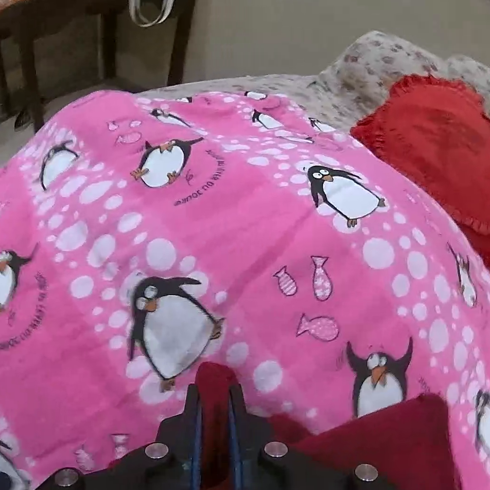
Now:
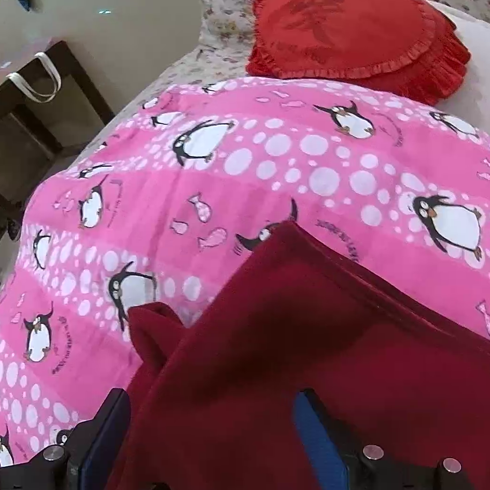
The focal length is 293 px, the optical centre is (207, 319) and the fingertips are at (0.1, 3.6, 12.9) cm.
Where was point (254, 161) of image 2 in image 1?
[393, 265]
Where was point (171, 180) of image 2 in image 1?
[299, 215]
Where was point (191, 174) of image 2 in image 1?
[325, 226]
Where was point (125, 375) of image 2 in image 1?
[105, 417]
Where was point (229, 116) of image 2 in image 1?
[379, 189]
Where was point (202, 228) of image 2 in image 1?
[313, 305]
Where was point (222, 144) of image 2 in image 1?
[369, 218]
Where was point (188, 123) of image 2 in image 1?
[327, 158]
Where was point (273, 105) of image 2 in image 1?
[418, 213]
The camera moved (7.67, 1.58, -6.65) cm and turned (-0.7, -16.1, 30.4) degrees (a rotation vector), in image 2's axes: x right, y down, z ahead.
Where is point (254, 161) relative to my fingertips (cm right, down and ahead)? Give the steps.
In image 1: (393, 265)
Lens distortion: too large to triangulate
Estimated depth ≈ 17.5 cm
Right of the camera ≈ 3.2 cm
Down from the camera ≈ -10.7 cm
Offset = (right, down, depth) − fingertips = (3.2, -10.7, 17.5) − (0.1, 3.6, 12.9) = (3.1, -14.3, 4.6) cm
Between the fingers? no
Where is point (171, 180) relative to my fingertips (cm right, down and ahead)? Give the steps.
In image 1: (299, 215)
Lens distortion: noticeable, but triangulation still works here
With the camera's turn undone = (299, 215) rotated by (0.7, 16.1, -30.4) degrees = (319, 141)
Shift in x = 319 − 171 = 148 px
Pixels from centre = 319 − 207 = 112 px
Depth = (focal length × move right − pixels from centre × move ahead) / shift = (293 × 7.67 − 112 × (-6.65)) / 148 = (2247.31 − (-744.8)) / 148 = 2992.11 / 148 = 20.2 cm
Right of the camera ≈ -2.7 cm
Down from the camera ≈ -10.4 cm
Offset = (right, down, depth) − fingertips = (-2.7, -10.4, 20.2) − (0.1, 3.6, 12.9) = (-2.8, -14.0, 7.3) cm
Between the fingers? no
